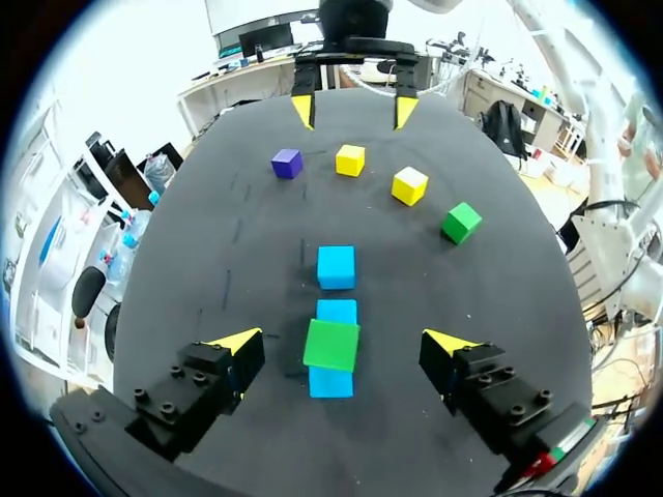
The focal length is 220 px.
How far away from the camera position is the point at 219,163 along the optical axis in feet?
1.107

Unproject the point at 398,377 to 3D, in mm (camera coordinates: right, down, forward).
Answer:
(48, 105, 158)

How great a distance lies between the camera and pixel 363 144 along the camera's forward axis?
327 millimetres

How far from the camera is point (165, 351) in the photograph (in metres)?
0.169

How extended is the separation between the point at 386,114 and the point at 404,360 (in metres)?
0.454

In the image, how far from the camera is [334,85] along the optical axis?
74.75 inches

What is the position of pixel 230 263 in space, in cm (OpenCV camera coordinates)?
(-12.5, 1.2, 22.4)

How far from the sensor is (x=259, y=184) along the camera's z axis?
11.39 inches

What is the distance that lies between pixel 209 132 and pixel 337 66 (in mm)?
2113

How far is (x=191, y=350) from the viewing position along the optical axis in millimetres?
61

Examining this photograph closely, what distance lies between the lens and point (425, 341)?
97 mm

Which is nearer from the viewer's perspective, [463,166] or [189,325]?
[189,325]

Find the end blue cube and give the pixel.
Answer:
[332,386]

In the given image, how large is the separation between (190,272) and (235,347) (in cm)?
20.4

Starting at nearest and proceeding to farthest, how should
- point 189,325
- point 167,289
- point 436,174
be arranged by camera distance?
1. point 189,325
2. point 167,289
3. point 436,174

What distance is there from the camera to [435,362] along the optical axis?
0.083 m

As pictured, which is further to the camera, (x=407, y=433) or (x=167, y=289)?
(x=167, y=289)

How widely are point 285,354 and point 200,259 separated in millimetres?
160
